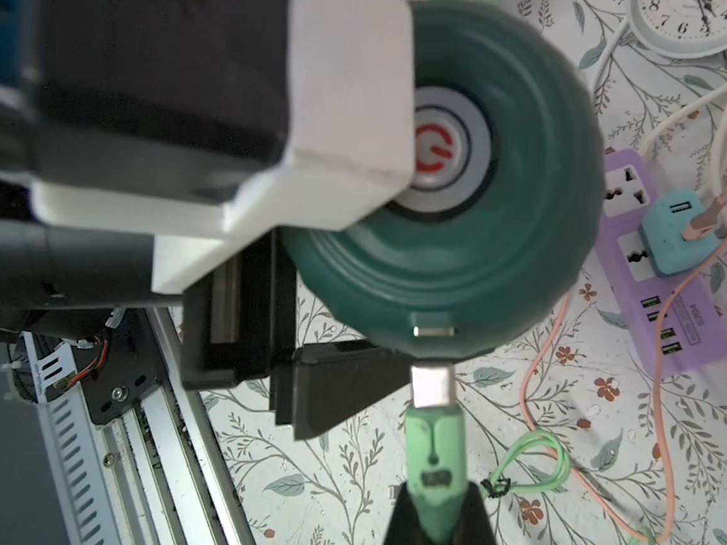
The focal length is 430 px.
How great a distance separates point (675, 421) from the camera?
264 mm

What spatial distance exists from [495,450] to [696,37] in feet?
1.161

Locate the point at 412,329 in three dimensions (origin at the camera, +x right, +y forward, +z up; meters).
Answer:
(0.010, 0.085, -0.011)

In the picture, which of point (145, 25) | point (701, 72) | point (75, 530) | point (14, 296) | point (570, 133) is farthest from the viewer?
point (75, 530)

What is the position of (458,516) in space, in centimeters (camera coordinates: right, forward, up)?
(1.8, 7.7, -4.2)

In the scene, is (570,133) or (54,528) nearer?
(570,133)

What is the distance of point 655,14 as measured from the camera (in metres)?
0.316

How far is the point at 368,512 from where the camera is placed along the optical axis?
32.2 cm

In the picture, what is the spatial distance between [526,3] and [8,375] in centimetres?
61.2

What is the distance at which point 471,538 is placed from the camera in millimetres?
73

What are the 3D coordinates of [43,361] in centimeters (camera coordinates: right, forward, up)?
(-29.7, 47.1, -7.9)

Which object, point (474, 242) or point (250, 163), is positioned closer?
point (250, 163)

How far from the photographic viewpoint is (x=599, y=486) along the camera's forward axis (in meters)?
0.270

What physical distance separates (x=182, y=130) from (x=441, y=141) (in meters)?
0.047

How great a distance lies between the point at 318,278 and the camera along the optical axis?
9.4cm

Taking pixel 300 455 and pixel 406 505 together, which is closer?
pixel 406 505

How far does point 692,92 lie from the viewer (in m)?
0.322

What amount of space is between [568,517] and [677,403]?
4.19 inches

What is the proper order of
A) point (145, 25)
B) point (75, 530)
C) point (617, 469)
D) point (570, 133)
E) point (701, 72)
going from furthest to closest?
point (75, 530), point (701, 72), point (617, 469), point (570, 133), point (145, 25)

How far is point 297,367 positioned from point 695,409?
290 millimetres

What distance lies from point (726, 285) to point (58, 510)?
1.852ft

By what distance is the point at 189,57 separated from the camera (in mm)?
53

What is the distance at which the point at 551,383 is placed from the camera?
0.300m
